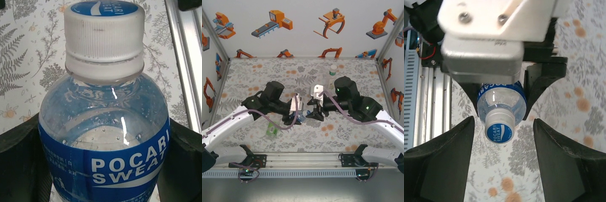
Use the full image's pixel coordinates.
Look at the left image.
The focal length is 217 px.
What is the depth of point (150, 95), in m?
0.090
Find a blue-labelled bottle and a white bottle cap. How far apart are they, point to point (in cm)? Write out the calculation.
Blue-labelled bottle: at (103, 159), depth ≈ 7.6 cm
White bottle cap: at (103, 32), depth ≈ 6.7 cm
Offset across the image ≈ 4.3 cm
Depth offset = 7.6 - 6.7 = 0.9 cm
Straight-line distance = sqrt(offset across the image^2 + depth offset^2) = sqrt(4.3^2 + 0.9^2) = 4.4 cm
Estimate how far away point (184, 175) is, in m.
0.080
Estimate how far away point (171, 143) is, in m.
0.092
